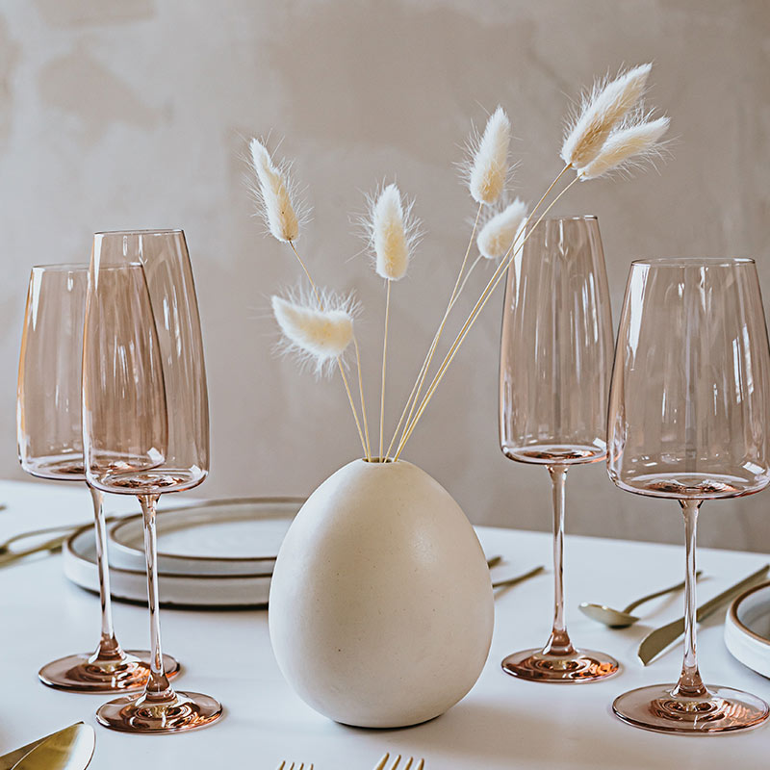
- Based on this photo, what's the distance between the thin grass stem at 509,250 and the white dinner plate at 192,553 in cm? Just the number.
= 31.5
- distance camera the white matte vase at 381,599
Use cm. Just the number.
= 81.3
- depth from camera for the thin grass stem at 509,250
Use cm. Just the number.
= 89.8
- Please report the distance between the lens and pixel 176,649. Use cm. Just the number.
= 95.7
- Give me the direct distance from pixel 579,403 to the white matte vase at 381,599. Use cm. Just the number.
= 18.4
